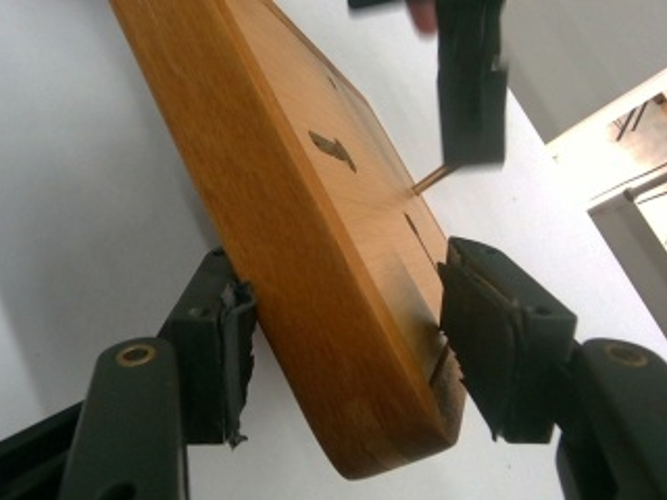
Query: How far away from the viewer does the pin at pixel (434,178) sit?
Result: 9.2 in
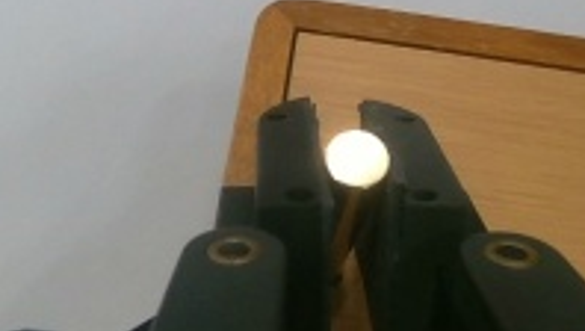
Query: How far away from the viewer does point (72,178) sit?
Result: 6.2 in
